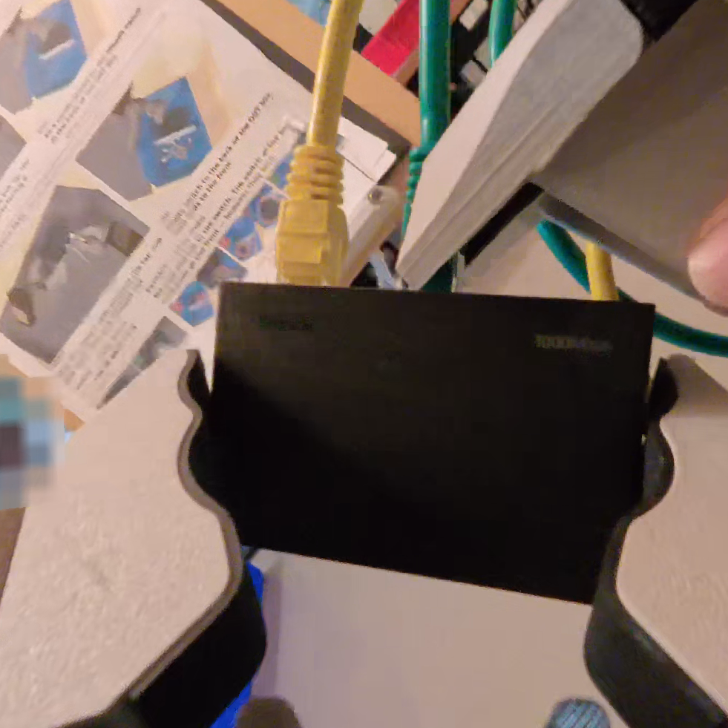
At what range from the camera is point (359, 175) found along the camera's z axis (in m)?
0.42

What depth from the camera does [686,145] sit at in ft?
0.29

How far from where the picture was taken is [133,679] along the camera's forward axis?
0.06m

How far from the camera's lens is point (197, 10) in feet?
1.53

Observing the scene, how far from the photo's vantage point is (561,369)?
0.10 meters

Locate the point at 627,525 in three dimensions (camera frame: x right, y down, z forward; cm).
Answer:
(3.6, 2.2, 7.6)

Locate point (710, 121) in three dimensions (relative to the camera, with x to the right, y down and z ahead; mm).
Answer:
(53, -37, 88)

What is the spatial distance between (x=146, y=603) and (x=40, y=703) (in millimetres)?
13

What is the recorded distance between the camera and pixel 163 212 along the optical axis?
45.4 centimetres

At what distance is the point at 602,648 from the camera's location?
0.07m

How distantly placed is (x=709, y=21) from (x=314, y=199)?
77 mm

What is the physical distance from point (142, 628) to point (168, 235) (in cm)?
41.6

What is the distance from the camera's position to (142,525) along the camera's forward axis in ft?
0.27

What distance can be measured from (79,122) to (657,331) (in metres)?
0.47

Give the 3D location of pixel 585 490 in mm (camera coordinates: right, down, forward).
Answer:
(39, 22, 100)

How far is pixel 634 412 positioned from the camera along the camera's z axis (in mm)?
98
